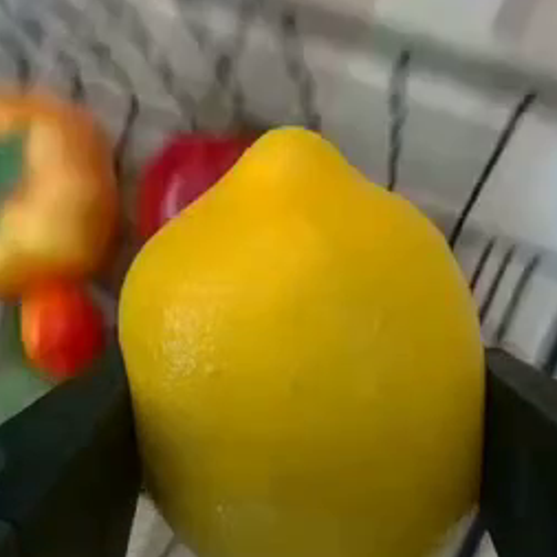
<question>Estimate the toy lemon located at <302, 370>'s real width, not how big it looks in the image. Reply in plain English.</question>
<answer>Close to 5.6 cm.</answer>
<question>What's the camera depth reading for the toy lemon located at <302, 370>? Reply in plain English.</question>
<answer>Somewhere near 8.4 cm.</answer>
